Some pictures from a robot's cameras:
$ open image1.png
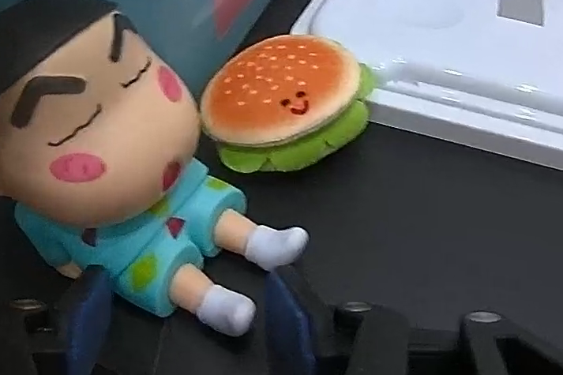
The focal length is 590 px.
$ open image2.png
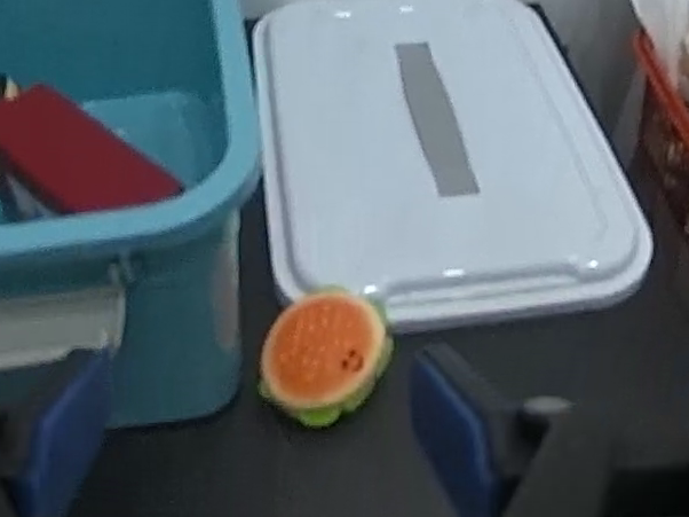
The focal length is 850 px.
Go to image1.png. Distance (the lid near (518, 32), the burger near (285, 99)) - 12.0cm
